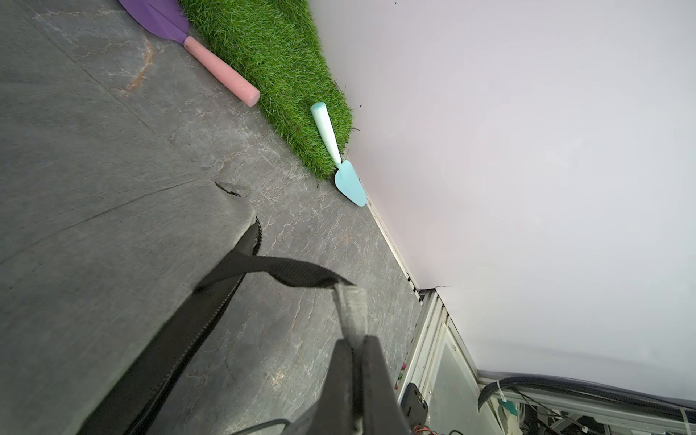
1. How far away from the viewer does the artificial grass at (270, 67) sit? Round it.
36 cm
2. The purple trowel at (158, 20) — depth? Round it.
30 cm
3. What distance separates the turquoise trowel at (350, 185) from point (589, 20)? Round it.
39 cm
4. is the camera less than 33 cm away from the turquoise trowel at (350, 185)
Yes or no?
No
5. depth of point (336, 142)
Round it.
45 cm
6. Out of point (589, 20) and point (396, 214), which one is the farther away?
Point (396, 214)
